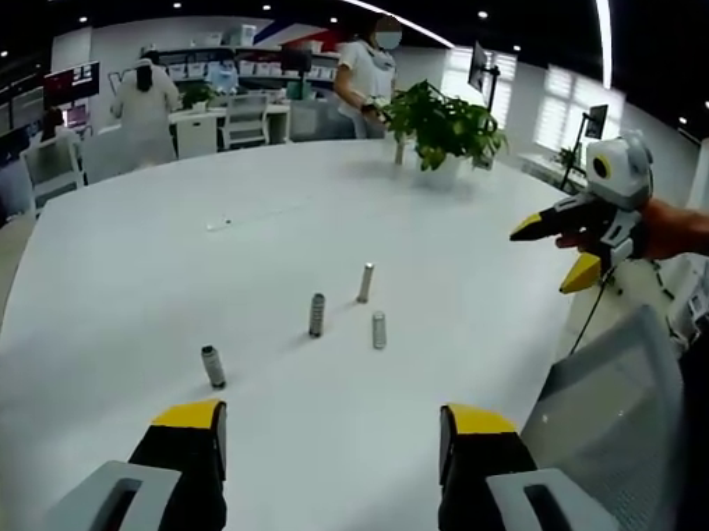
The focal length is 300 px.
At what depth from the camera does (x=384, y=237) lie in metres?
0.569

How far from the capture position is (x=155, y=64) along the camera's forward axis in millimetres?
1612

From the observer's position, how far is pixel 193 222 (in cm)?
52.8

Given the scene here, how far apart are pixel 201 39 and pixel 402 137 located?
5.433 meters

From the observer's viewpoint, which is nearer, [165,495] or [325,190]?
[165,495]

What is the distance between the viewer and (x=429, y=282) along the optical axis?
1.511 feet

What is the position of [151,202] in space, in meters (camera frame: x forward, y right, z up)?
(0.589, -0.496, 0.159)

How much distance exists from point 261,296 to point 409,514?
31.5cm

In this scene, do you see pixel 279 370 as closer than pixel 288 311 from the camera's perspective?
Yes

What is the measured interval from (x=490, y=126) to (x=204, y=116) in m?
2.660

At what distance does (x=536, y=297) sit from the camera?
471 mm

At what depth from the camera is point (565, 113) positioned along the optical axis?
12.066ft

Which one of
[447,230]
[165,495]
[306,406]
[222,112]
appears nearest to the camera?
[165,495]

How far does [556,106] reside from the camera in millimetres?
3776

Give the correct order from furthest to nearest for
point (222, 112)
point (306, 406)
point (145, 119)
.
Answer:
1. point (222, 112)
2. point (145, 119)
3. point (306, 406)

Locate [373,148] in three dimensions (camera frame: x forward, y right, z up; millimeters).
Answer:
(1341, 95, 564)

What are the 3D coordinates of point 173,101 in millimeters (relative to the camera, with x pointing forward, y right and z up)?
(1867, -1504, 1418)

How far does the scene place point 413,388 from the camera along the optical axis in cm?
29.3

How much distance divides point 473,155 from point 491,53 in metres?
5.763

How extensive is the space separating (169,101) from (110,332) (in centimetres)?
246.5

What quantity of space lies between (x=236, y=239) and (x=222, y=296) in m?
0.155

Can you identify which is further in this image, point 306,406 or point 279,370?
point 279,370

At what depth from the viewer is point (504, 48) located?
4.054 meters
